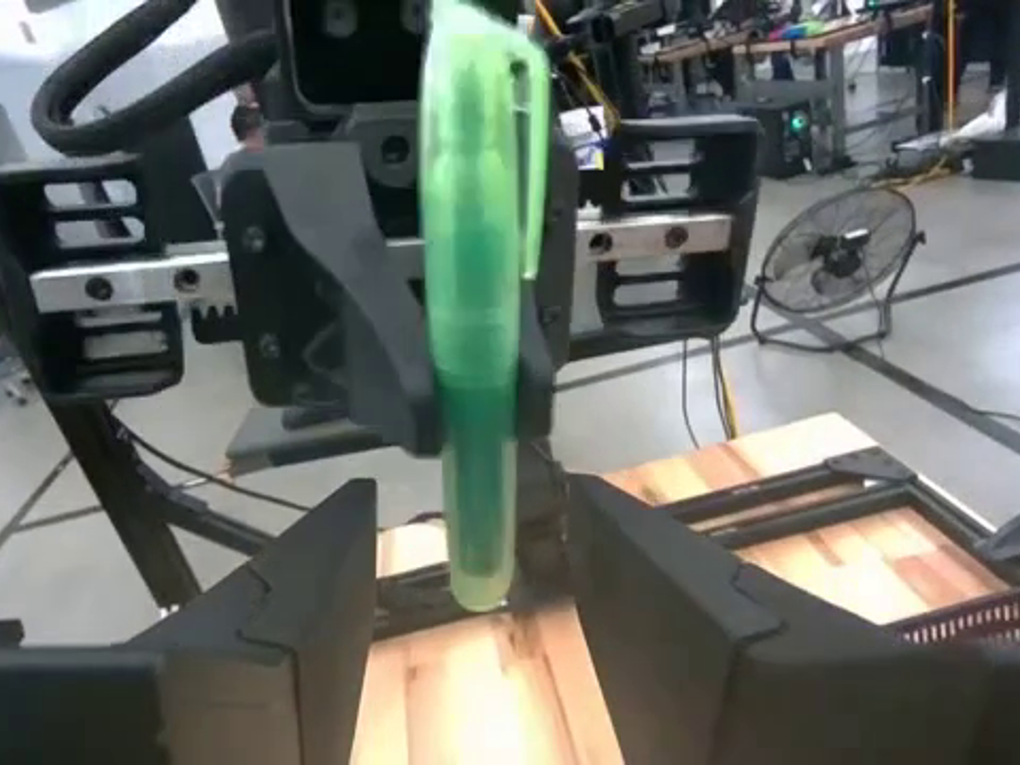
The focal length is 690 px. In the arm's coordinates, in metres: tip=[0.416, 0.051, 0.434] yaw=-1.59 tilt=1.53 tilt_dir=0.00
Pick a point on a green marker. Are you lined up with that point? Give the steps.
Green marker: at (485, 73)
Where the gripper would land if it went straight down: (476, 504)
Offset right in the picture ≈ 0.016 m
Offset up in the picture ≈ 0.000 m
Picture right, in the arm's axes = (cos(yaw), sin(yaw)) = (cos(-1.59), sin(-1.59)) = (-0.019, -1.000)
Picture up, in the arm's axes = (-sin(yaw), cos(yaw)) = (1.000, -0.019)
Move = offset right · picture right + offset up · picture up = 0.016 · (-0.019, -1.000) + 0.000 · (1.000, -0.019) = (0.000, -0.016) m
Target = tip + move = (0.416, 0.051) + (0.000, -0.016) = (0.416, 0.035) m
Length of the move = √(0.000² + (-0.016)²) = 0.016 m
Lined up (within 0.02 m)? 0.016 < 0.02, so yes
